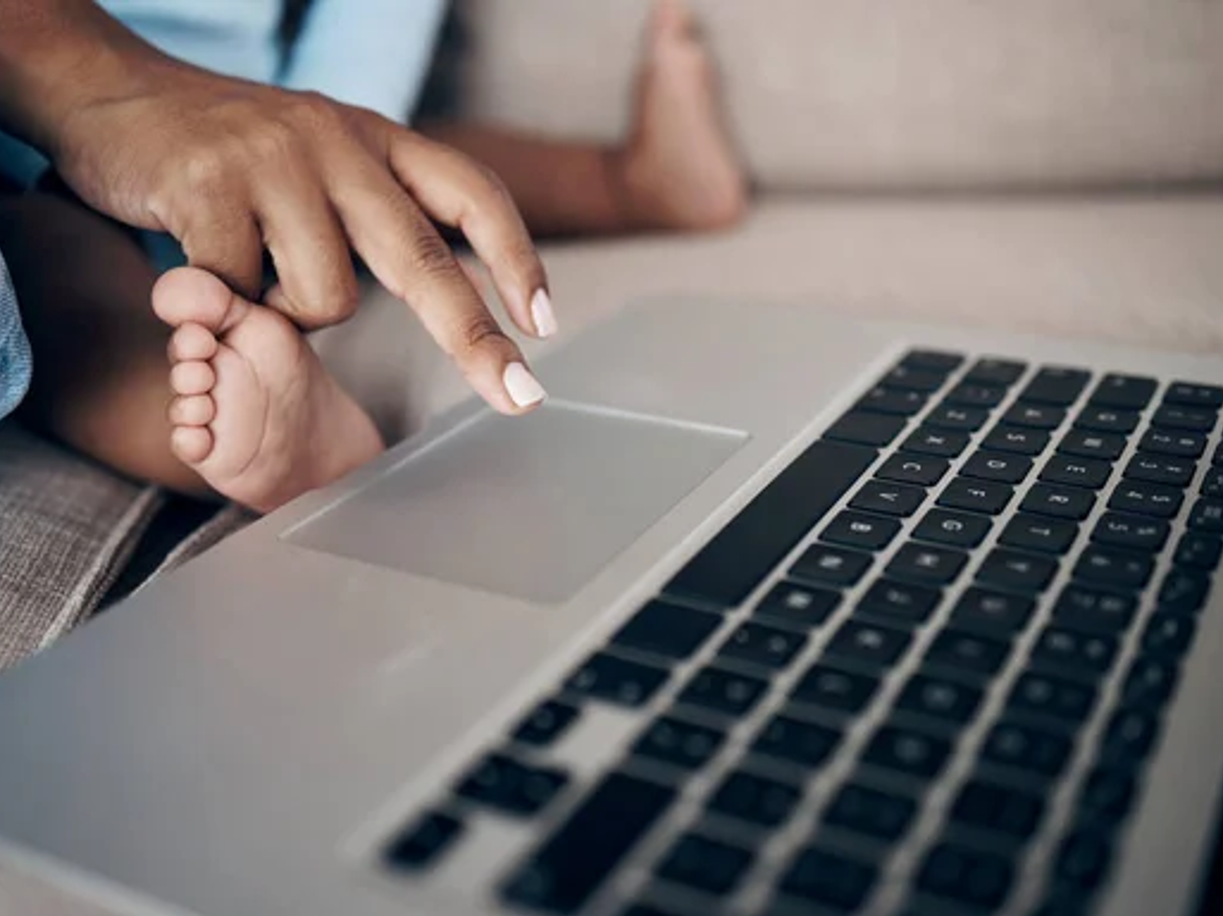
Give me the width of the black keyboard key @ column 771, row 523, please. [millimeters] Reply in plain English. Measured across, the black keyboard key @ column 771, row 523 comes to 17 mm.
